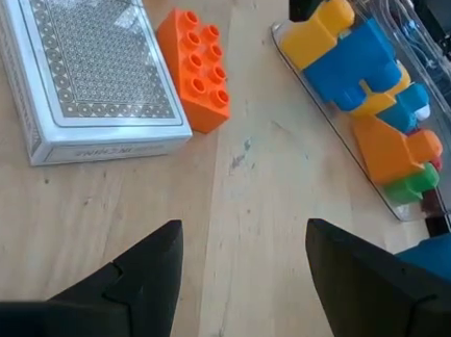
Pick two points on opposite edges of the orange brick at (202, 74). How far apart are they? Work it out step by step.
True span ≈ 7.0 cm
Edge pixels: (178, 9), (221, 124)
Span in pixels = √((221 − 178)² + (124 − 9)²) = 123 px
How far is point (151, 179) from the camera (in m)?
0.153
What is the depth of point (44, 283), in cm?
10.8
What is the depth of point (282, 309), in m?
0.175
